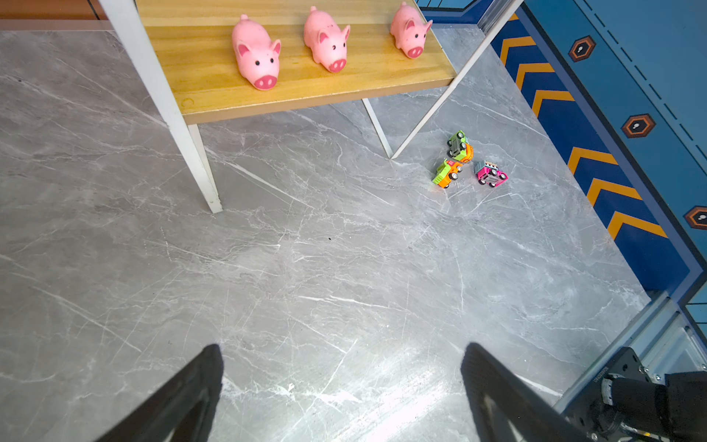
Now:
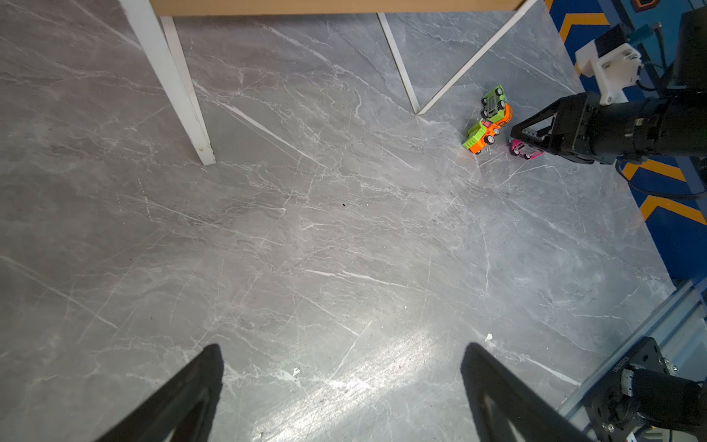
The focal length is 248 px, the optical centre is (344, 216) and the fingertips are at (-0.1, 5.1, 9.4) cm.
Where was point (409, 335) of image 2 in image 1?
[392, 351]
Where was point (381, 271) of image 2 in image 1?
[364, 295]
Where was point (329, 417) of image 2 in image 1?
[321, 428]
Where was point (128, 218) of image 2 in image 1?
[152, 259]
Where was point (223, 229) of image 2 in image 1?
[228, 264]
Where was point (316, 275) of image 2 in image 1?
[307, 300]
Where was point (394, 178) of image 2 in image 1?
[373, 213]
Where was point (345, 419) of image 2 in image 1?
[336, 431]
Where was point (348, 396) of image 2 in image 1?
[338, 409]
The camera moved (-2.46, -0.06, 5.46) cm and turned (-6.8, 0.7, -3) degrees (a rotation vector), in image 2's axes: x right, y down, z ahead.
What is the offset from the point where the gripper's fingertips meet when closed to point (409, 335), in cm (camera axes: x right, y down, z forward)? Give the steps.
In image 1: (392, 351)
Lens distortion: small
Without the rotation = (392, 351) rotated by (6.8, -0.7, 3) degrees = (380, 317)
Parallax in x = 380 − 409 = -29 px
Pixels from centre = 380 − 344 = 36 px
Depth = (focal length × move right − pixels from centre × move ahead) ÷ parallax = (248 × (-2.46) − 36 × 5.46) ÷ (-29) = (-610.08 − 196.56) ÷ (-29) = -806.64 ÷ (-29) = 27.8 cm
Right of the camera ≈ 7.3 cm
Down from the camera ≈ 12.5 cm
From the fingertips = (right, down, depth) − fingertips = (7.3, 12.5, 27.8) − (-0.1, 5.1, 9.4) = (7.4, 7.4, 18.4) cm
Is that point where the fingertips would close? no
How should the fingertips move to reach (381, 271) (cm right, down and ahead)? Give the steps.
In image 1: (364, 295)
Lens distortion: small
Without the rotation = (364, 295) rotated by (6.8, -0.7, 3) degrees = (357, 264)
Parallax in x = 357 − 381 = -24 px
Pixels from centre = 357 − 344 = 13 px
Depth = (focal length × move right − pixels from centre × move ahead) ÷ parallax = (248 × (-2.46) − 13 × 5.46) ÷ (-24) = (-610.08 − 70.98) ÷ (-24) = -681.06 ÷ (-24) = 28.4 cm
Right of the camera ≈ 4.3 cm
Down from the camera ≈ 5.9 cm
From the fingertips = (right, down, depth) − fingertips = (4.3, 5.9, 28.4) − (-0.1, 5.1, 9.4) = (4.4, 0.8, 19.0) cm
Is that point where the fingertips would close? no
